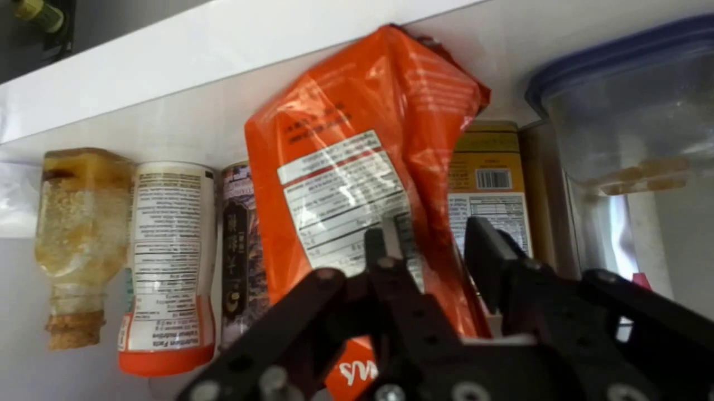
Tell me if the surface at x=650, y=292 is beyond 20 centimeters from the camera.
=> no
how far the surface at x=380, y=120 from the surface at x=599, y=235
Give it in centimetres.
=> 13.8 centimeters
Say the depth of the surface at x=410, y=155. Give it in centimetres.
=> 15.8 centimeters
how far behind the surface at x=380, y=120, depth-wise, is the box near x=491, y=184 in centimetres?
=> 6.3 centimeters
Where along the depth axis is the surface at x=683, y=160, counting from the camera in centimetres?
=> 15.5 centimeters
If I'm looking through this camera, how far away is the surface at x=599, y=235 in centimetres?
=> 21.3 centimeters
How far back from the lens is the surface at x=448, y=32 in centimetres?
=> 15.1 centimeters
